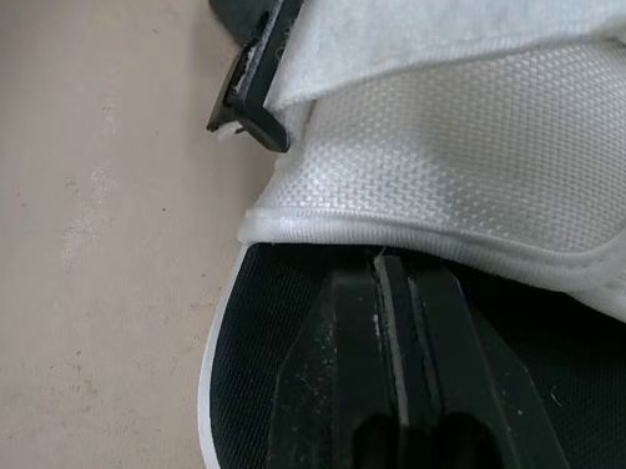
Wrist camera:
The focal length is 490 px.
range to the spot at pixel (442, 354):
61 millimetres.
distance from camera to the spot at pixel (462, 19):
64 millimetres.
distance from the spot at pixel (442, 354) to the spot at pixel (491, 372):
7 millimetres.
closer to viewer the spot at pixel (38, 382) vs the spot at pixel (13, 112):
The spot at pixel (38, 382).
